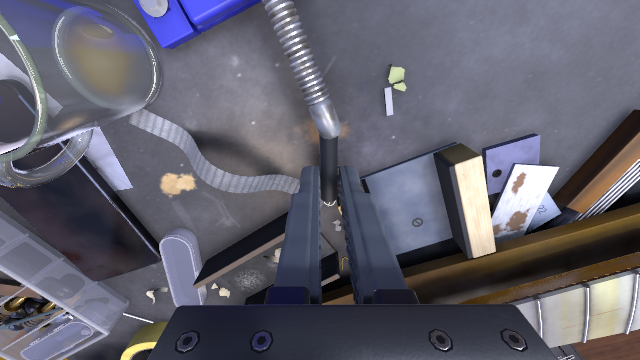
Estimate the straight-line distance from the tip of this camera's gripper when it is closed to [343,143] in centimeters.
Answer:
3.0

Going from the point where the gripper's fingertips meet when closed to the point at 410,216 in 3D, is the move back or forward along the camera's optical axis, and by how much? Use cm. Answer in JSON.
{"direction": "forward", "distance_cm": 3.7}

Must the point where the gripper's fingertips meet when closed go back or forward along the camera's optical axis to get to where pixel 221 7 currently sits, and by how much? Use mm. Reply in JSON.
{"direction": "back", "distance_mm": 40}

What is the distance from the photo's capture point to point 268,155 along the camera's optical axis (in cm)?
18.6

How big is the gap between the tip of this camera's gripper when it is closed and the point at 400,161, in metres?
0.059

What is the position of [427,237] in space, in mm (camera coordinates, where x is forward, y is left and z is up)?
(214, -91, -49)

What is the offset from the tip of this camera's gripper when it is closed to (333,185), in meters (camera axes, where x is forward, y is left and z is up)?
(-0.008, -0.003, -0.005)

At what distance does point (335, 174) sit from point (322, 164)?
11 mm

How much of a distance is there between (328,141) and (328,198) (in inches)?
1.53

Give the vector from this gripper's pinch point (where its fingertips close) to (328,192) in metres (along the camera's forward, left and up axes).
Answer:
(-0.006, 0.000, -0.010)

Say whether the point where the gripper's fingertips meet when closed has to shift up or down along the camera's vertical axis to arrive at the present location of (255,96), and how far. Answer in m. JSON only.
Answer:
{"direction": "up", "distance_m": 0.053}

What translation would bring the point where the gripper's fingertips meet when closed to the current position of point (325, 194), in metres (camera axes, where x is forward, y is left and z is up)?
(-0.005, 0.002, -0.011)

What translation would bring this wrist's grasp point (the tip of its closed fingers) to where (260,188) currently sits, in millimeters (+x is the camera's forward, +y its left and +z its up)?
(14, 48, -8)

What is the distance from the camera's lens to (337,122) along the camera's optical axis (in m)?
0.142

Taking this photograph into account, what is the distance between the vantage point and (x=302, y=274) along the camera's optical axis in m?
0.081

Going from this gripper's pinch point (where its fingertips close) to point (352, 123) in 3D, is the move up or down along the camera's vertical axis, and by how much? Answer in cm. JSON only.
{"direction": "up", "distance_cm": 3.7}

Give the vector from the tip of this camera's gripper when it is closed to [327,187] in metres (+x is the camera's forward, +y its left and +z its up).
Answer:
(-0.008, 0.001, -0.007)

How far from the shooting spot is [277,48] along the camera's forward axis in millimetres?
155

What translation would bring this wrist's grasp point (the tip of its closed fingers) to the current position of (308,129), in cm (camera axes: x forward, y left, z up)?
(0.9, 1.4, 3.3)
